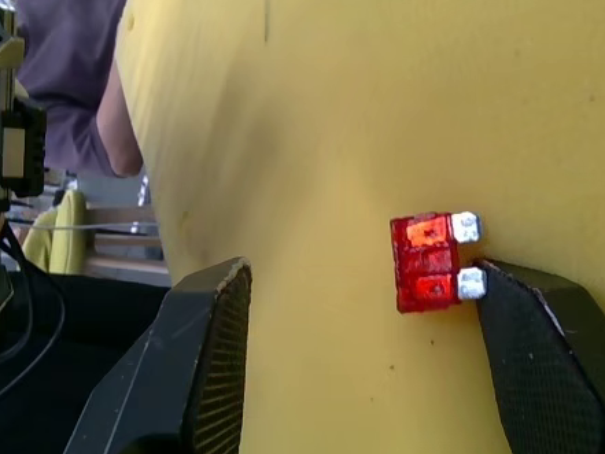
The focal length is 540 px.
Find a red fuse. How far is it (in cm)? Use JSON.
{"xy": [434, 281], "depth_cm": 9.7}
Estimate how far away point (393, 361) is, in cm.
11.2
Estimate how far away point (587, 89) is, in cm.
8.2
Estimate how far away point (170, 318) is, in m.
0.07
